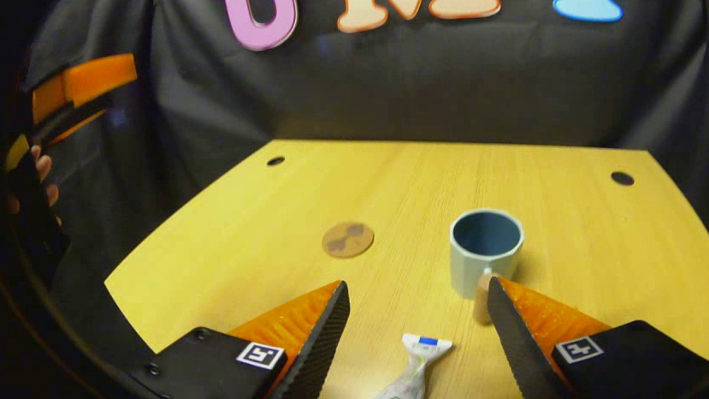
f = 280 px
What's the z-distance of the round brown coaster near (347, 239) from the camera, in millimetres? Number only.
495
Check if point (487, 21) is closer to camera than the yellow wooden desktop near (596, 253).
nope
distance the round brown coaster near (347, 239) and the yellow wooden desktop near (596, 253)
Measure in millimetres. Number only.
436
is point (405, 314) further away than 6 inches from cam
yep
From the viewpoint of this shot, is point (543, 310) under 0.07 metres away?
nope
